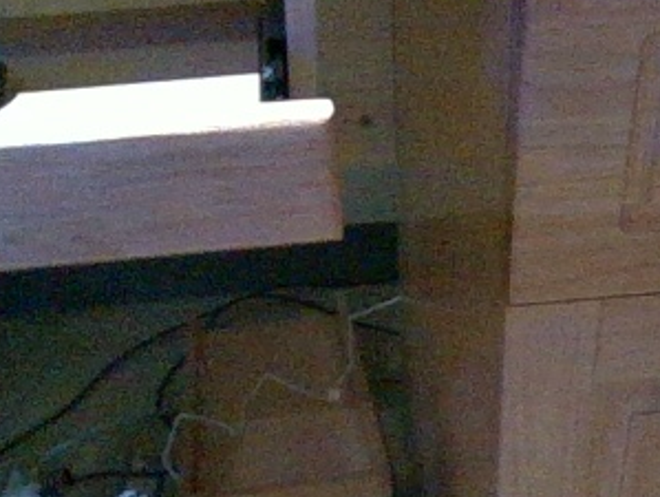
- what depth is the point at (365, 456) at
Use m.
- 1.092 meters.
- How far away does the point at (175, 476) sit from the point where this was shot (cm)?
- 117.6 centimeters.
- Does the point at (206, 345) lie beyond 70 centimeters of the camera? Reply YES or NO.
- YES.
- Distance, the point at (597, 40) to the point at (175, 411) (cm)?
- 109.6 centimeters.
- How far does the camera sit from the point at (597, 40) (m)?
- 0.438 meters.
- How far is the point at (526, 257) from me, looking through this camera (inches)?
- 19.5 inches.
